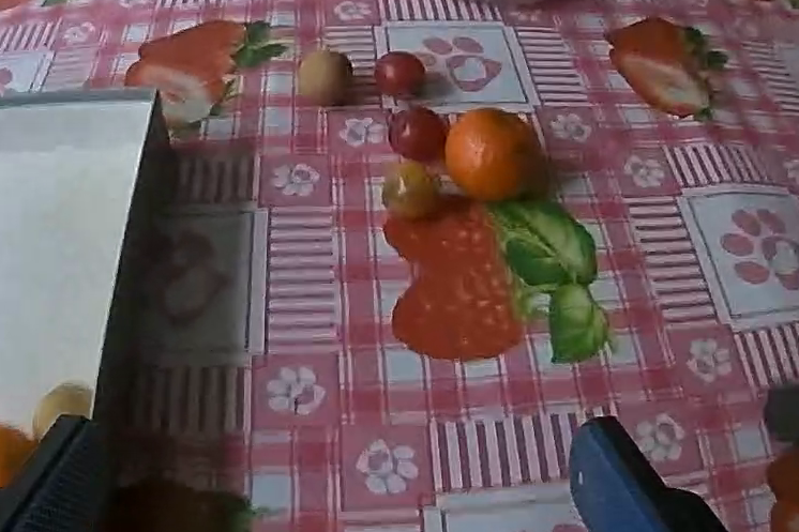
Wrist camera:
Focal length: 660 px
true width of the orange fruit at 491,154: 40 mm
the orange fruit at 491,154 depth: 249 mm
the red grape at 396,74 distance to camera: 295 mm
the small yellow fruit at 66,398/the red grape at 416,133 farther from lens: The red grape
